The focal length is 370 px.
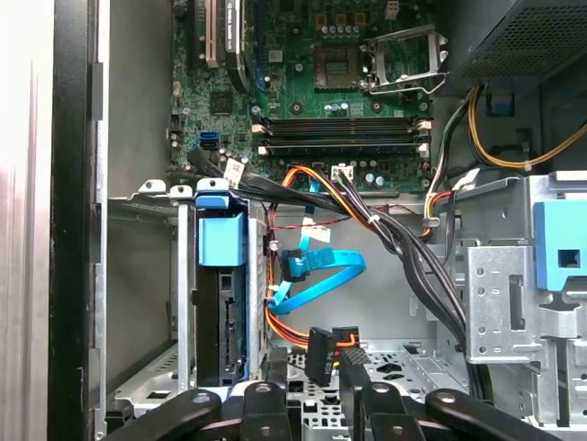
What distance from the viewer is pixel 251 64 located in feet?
1.017

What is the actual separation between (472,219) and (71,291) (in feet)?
0.838

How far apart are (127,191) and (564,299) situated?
276mm

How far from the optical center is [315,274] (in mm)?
353

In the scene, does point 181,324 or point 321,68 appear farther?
point 321,68

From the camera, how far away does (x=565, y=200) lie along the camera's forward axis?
180 millimetres

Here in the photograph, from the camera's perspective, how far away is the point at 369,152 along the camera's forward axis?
0.322 m

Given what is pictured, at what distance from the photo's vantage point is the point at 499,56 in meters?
0.273

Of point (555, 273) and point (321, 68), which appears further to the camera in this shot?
point (321, 68)

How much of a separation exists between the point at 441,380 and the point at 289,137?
0.233 metres

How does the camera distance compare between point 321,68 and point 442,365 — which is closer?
point 442,365

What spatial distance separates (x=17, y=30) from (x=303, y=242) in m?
0.377

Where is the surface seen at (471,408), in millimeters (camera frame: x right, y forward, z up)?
(51, 101, -51)

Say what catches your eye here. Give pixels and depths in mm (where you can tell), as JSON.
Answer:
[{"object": "black power connector", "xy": [323, 354], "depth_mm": 169}, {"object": "disk", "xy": [220, 316], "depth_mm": 203}, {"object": "loose blue data cable", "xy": [320, 288]}]

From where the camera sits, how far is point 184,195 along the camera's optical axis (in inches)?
7.84

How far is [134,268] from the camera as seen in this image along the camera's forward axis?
27.7cm

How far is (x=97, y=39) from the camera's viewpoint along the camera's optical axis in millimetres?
195

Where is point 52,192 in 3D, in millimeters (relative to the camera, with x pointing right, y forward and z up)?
(-124, 187, 17)
